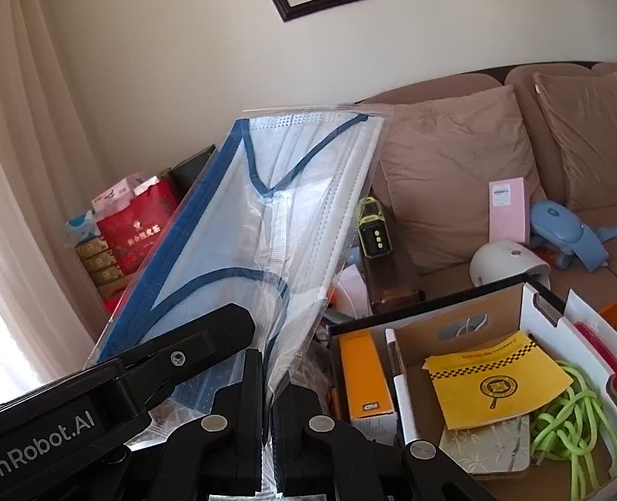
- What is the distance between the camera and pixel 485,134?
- 845 mm.
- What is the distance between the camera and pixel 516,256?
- 617 mm.
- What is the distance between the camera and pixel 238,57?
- 1051 mm.
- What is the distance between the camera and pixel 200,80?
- 1075 mm.
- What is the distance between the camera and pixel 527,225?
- 718 mm.
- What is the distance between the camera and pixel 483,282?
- 675 mm.
